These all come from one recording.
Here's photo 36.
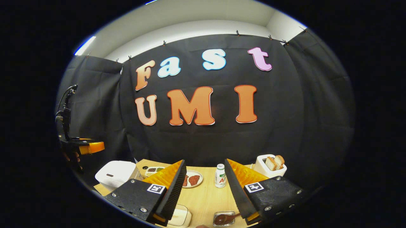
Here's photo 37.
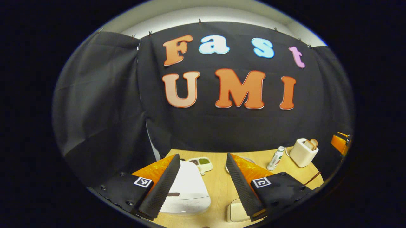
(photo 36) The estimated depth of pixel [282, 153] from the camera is 25.0 inches.
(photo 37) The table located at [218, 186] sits 15.6 inches from the camera.
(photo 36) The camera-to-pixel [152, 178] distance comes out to 3.2 inches.
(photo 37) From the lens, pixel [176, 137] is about 36.1 inches away.
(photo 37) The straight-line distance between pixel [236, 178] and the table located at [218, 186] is 17.7 inches.
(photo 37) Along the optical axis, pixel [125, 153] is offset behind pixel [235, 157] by 19.0 inches.
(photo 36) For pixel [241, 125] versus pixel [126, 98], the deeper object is pixel [126, 98].
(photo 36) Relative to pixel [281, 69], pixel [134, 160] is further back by 12.9 inches.
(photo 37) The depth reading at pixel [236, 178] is 3.7 inches.
